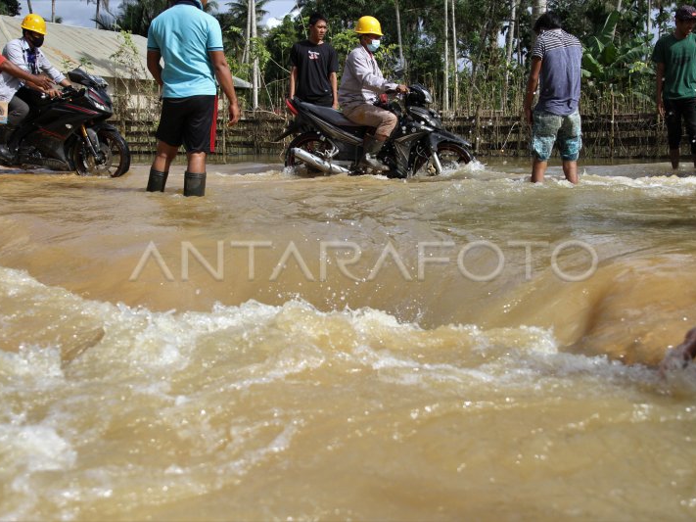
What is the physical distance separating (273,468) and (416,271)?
6.34 feet

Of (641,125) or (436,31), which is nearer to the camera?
(641,125)

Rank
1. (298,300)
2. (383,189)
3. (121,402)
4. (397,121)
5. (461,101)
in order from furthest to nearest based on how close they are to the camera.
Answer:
(461,101) > (397,121) > (383,189) > (298,300) > (121,402)

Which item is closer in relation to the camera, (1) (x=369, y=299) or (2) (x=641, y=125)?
(1) (x=369, y=299)

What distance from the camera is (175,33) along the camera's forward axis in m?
5.73

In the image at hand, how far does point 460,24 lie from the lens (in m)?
36.6

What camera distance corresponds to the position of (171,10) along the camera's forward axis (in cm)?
575

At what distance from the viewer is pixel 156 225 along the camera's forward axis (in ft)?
15.1

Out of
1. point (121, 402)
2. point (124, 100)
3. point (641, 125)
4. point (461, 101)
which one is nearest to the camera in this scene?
point (121, 402)

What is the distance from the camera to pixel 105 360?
2720 millimetres

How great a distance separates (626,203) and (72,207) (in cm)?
391

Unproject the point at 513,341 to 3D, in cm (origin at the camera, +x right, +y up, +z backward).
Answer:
(61, -30, -287)

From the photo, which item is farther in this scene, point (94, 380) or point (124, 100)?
point (124, 100)

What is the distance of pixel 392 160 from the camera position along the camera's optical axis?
7.69 m

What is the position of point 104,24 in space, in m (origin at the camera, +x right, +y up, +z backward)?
(-13.00, 12.59, -41.64)

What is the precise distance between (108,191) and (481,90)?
1171cm

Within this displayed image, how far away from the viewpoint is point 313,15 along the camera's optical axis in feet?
27.9

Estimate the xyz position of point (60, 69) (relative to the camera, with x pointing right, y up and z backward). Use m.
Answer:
(-8.98, 5.99, -24.40)

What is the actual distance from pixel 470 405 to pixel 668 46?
271 inches

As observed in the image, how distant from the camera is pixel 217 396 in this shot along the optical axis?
2370 mm

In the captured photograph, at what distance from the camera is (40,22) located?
7950 mm

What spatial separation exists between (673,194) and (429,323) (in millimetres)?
3549

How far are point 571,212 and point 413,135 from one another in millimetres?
2810
